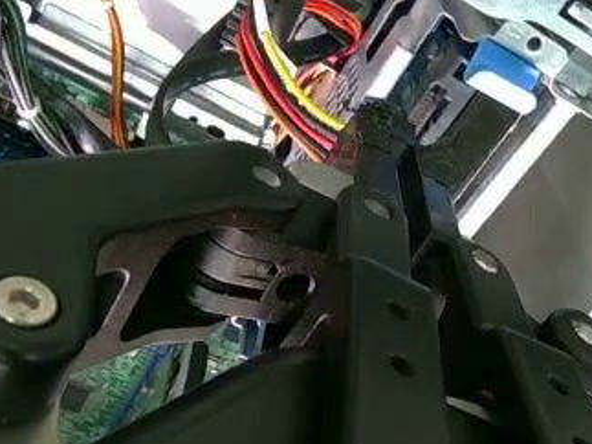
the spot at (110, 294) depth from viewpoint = 0.10 meters.
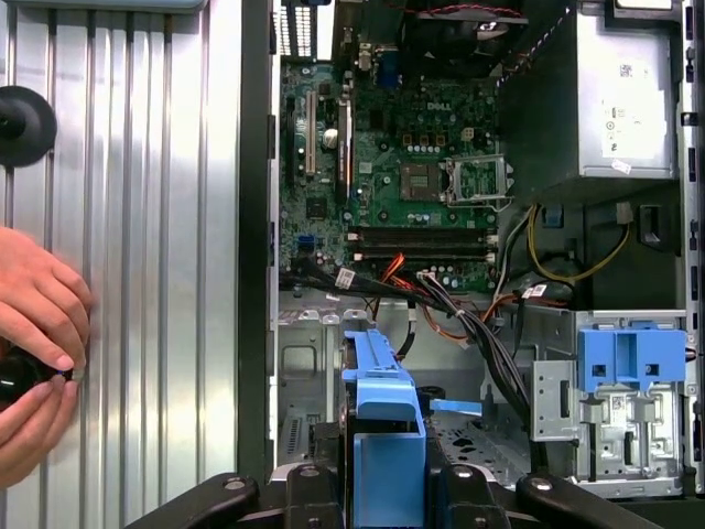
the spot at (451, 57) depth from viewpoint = 0.40 meters.
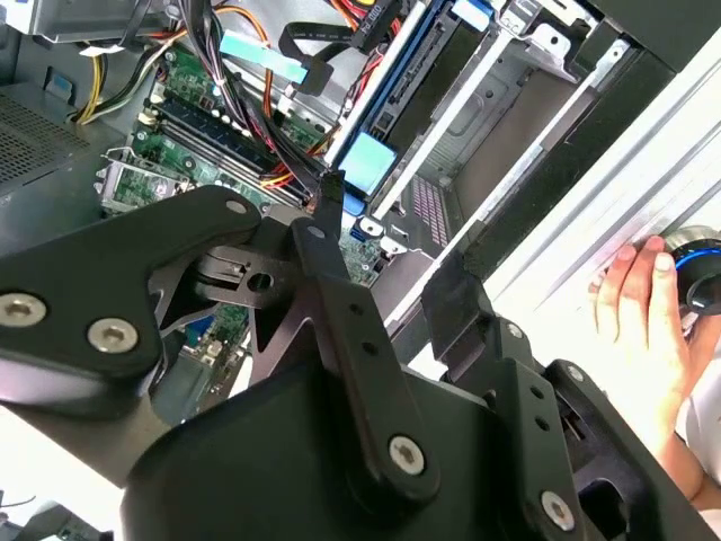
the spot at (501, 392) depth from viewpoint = 0.09 meters.
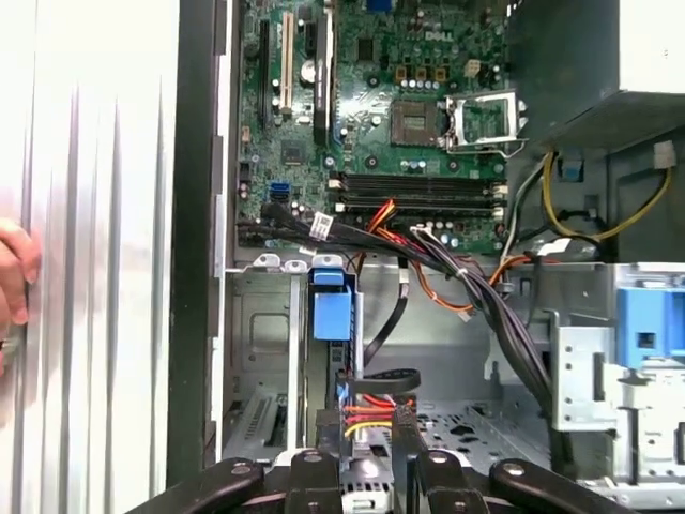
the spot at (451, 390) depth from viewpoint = 0.40 meters.
